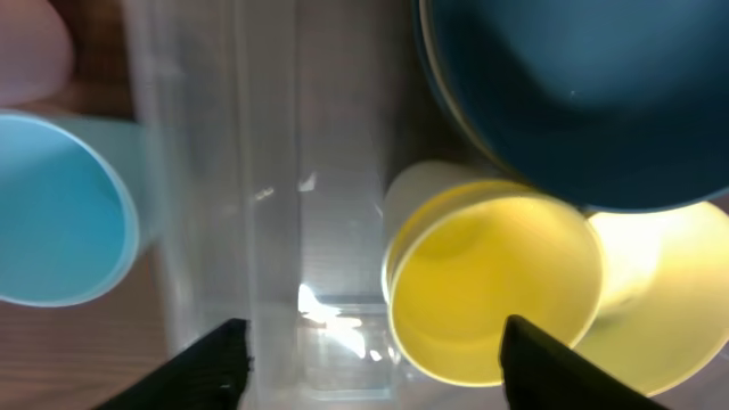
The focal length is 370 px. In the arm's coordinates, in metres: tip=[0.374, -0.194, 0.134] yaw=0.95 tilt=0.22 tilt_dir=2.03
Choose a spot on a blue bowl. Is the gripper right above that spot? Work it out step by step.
Blue bowl: at (581, 91)
Spot straight below the gripper: (342, 201)
Offset right in the image ≈ 0.126 m
Offset up in the image ≈ 0.067 m
Image right, in the arm's axes = (cos(yaw), sin(yaw)) = (cos(0.95), sin(0.95)) = (0.582, 0.813)
Image up, in the arm's axes = (-sin(yaw), cos(yaw)) = (-0.813, 0.582)
Move = offset right * image right + offset up * image up = 0.126 * (0.582, 0.813) + 0.067 * (-0.813, 0.582) = (0.019, 0.141) m
Target = tip + move = (0.374, -0.194) + (0.019, 0.141) = (0.393, -0.053) m
Length of the move = sqrt(0.019^2 + 0.141^2) = 0.142 m
Lined up (within 0.02 m)? 0.142 >= 0.02, so no
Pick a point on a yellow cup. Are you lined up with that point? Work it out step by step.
Yellow cup: at (491, 279)
Spot straight below the gripper: (342, 201)
Offset right in the image ≈ 0.074 m
Offset up in the image ≈ -0.027 m
Image right, in the arm's axes = (cos(yaw), sin(yaw)) = (cos(0.95), sin(0.95)) = (0.582, 0.813)
Image up, in the arm's axes = (-sin(yaw), cos(yaw)) = (-0.813, 0.582)
Move = offset right * image right + offset up * image up = 0.074 * (0.582, 0.813) + (-0.027) * (-0.813, 0.582) = (0.065, 0.044) m
Target = tip + move = (0.374, -0.194) + (0.065, 0.044) = (0.439, -0.150) m
Length of the move = sqrt(0.065^2 + 0.044^2) = 0.078 m
Lined up (within 0.02 m)? 0.078 >= 0.02, so no
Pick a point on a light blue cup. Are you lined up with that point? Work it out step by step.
Light blue cup: at (57, 210)
Spot straight below the gripper: (342, 201)
Offset right in the image ≈ -0.142 m
Offset up in the image ≈ 0.006 m (as if seen from straight overhead; perspective puts the point's pixel below the landing spot)
Image right, in the arm's axes = (cos(yaw), sin(yaw)) = (cos(0.95), sin(0.95)) = (0.582, 0.813)
Image up, in the arm's axes = (-sin(yaw), cos(yaw)) = (-0.813, 0.582)
Move = offset right * image right + offset up * image up = -0.142 * (0.582, 0.813) + 0.006 * (-0.813, 0.582) = (-0.088, -0.112) m
Target = tip + move = (0.374, -0.194) + (-0.088, -0.112) = (0.286, -0.306) m
Length of the move = sqrt((-0.088)^2 + (-0.112)^2) = 0.142 m
Lined up (within 0.02 m)? 0.142 >= 0.02, so no
